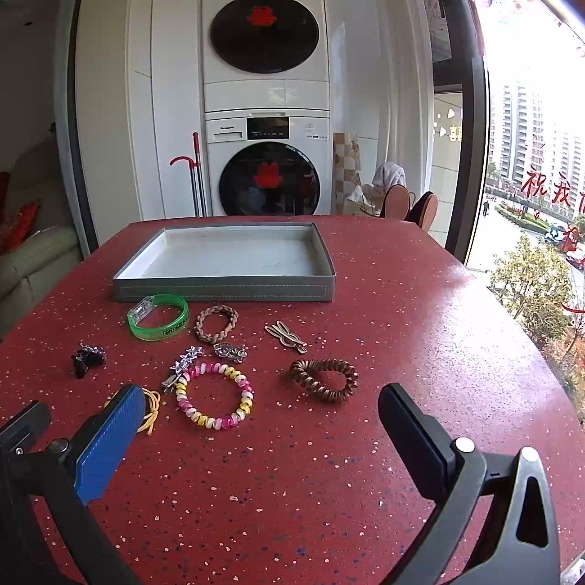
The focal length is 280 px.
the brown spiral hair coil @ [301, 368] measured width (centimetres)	5.0
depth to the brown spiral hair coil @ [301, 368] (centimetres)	22.6
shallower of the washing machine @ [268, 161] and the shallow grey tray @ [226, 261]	shallow grey tray
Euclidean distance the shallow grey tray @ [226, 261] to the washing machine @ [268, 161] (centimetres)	97.0
